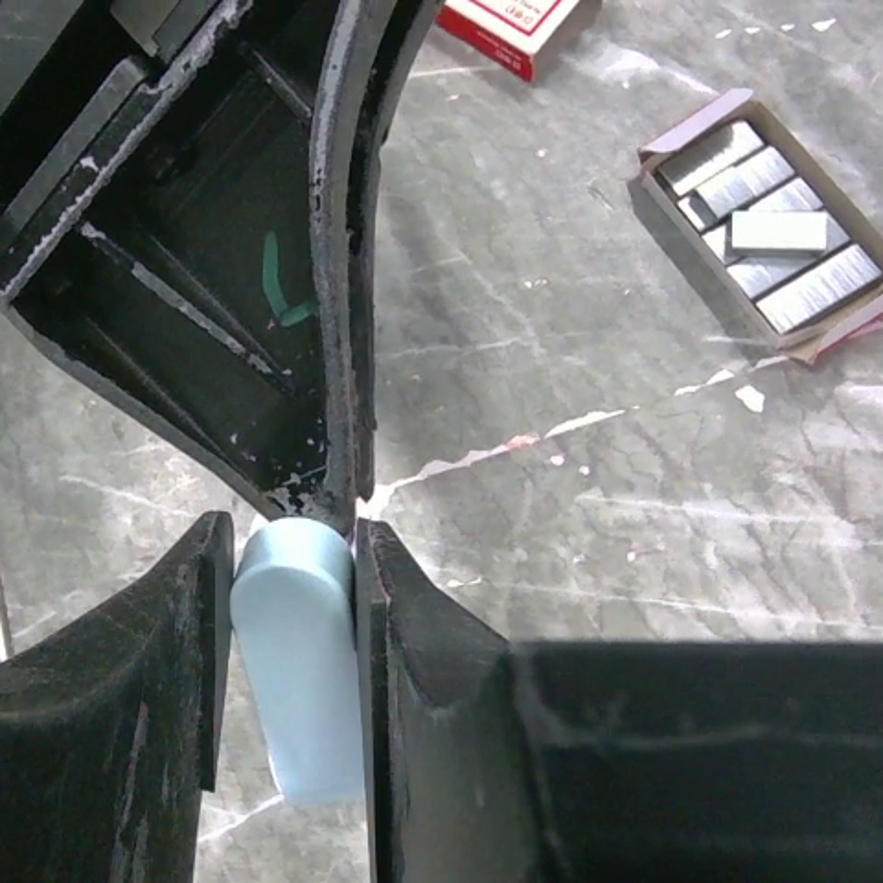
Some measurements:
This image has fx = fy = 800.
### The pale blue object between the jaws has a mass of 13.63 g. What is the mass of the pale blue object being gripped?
The pale blue object has a mass of 13.63 g.

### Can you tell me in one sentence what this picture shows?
Black gripper jaws hold a smooth pale blue object with a rounded end over a grey marbled surface, with an open box of silvery staple-like strips and part of a red and white box nearby.

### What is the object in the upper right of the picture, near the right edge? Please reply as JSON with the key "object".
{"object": "open cardboard box holding silvery strips that look like staples"}

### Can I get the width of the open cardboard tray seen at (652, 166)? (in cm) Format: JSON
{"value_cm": 5.1}

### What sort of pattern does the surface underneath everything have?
It has a grey, marble-like pattern with pale streaks and veins.

